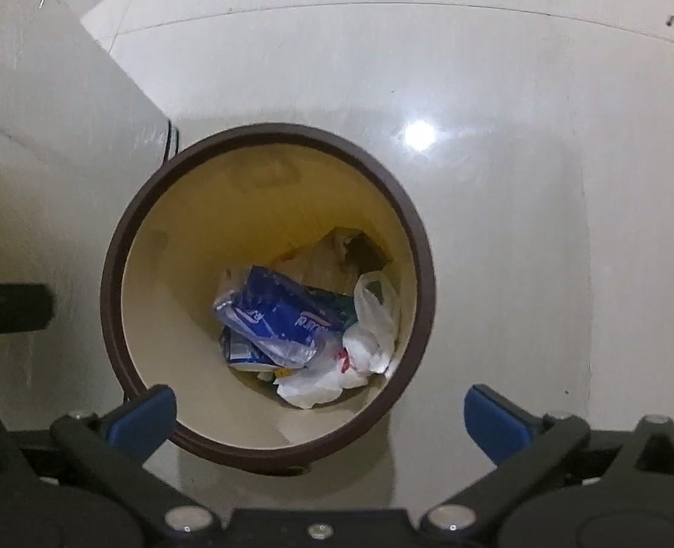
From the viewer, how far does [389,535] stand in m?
0.05

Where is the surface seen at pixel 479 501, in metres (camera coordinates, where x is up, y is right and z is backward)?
(-0.035, 0.022, -0.061)

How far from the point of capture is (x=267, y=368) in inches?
18.18

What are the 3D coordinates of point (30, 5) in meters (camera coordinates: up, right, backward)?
(0.251, -0.283, -0.287)

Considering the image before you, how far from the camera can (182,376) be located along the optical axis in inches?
14.95

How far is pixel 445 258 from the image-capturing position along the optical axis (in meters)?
0.55

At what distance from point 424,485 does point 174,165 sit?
1.486ft

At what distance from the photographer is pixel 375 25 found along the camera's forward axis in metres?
0.64

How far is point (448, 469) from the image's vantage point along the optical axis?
1.646 feet

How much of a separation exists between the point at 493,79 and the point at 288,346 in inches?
18.95

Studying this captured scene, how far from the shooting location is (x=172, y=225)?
371 millimetres

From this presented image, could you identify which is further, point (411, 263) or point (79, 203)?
point (79, 203)

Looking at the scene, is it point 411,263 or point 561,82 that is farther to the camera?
point 561,82

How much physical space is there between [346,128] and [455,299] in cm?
27.7

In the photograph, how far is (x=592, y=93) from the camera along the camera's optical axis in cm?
56.9

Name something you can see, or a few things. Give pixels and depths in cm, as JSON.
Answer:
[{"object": "blue plastic wrapper", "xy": [279, 322], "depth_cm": 44.7}]

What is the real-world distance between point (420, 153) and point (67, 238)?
0.45m

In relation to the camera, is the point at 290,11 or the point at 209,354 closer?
the point at 209,354
